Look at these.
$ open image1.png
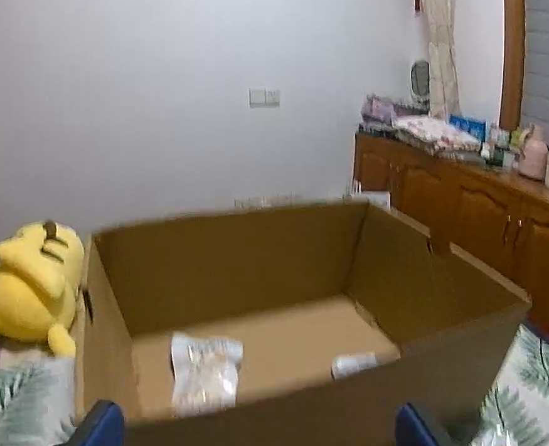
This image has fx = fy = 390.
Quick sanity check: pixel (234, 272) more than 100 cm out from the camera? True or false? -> false
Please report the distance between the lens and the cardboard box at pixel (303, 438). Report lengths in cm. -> Looks like 18 cm.
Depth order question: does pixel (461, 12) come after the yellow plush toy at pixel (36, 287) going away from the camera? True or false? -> true
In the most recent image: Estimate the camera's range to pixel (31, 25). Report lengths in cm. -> The camera is 140 cm from pixel (31, 25).
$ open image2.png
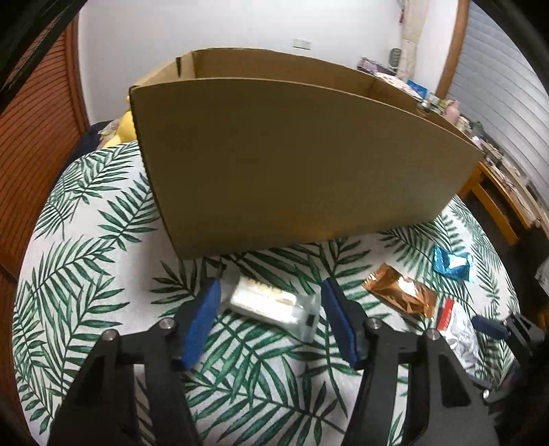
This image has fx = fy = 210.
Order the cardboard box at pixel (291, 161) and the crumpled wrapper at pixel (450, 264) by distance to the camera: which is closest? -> That would be the cardboard box.
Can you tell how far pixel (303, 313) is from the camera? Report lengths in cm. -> Around 13 cm.
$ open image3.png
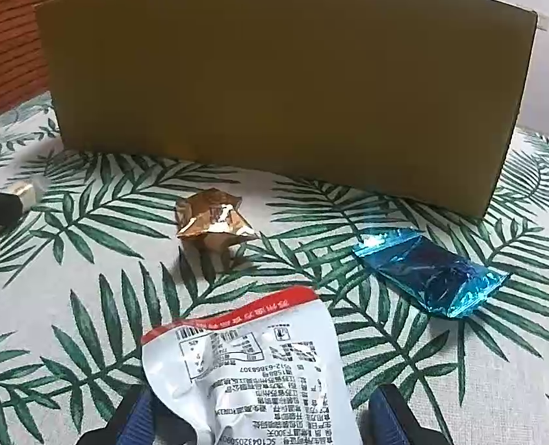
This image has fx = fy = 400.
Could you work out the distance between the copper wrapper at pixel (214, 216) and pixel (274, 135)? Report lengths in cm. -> The distance is about 8 cm.
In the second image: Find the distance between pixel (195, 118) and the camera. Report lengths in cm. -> Maybe 7 cm.
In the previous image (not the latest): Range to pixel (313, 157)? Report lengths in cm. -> Depth: 10 cm.
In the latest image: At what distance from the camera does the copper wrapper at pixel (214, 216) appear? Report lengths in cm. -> The camera is 17 cm from the copper wrapper at pixel (214, 216).
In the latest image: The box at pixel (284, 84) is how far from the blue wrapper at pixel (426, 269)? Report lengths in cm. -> That's roughly 12 cm.
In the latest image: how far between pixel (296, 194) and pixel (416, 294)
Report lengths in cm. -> Around 9 cm.
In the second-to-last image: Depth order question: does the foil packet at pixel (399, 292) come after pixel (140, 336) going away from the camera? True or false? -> true
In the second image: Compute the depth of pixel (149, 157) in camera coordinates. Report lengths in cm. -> 8 cm.
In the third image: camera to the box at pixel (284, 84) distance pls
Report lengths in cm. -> Close to 21 cm.
